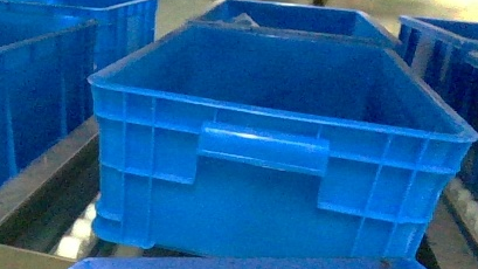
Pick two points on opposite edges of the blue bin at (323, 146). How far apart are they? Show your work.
Physical size ~ 29.7 cm
Edge pixels: (100, 132), (463, 156)
Size in pixels = sqrt((463 - 100)**2 + (156 - 132)**2) = 364 px
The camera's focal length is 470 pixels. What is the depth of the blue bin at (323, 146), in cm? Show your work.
Depth = focal length * physical size / size in pixels = 470 * 29.7 / 364 = 38.3 cm
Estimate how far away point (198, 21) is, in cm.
77.5
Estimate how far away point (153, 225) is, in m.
0.461
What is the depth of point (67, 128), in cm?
70.3
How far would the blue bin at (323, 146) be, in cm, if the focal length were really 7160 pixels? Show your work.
Depth = focal length * physical size / size in pixels = 7160 * 29.7 / 364 = 584.2 cm
